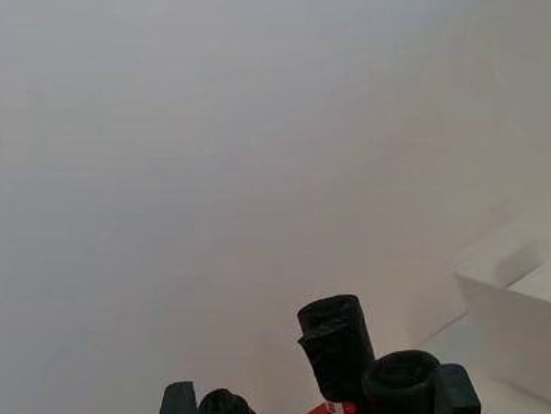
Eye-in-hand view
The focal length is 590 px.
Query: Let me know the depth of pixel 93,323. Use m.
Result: 0.481 meters.
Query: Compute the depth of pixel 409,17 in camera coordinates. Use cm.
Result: 58.6 centimeters.
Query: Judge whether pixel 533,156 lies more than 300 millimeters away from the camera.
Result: Yes.
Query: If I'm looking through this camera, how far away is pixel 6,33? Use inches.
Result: 17.0 inches.
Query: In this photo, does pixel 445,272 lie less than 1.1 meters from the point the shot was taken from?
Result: Yes.
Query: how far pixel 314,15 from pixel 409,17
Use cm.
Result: 11.1 centimeters.
